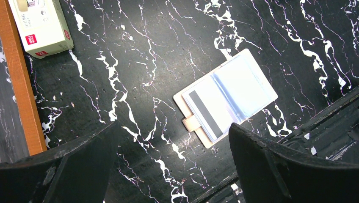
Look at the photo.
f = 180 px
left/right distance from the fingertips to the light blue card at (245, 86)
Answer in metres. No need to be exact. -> 0.12 metres right
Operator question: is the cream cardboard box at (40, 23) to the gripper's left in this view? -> Yes
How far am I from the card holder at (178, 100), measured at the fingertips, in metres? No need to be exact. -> 0.15 metres
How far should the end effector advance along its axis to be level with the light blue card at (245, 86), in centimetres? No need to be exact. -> 14 centimetres
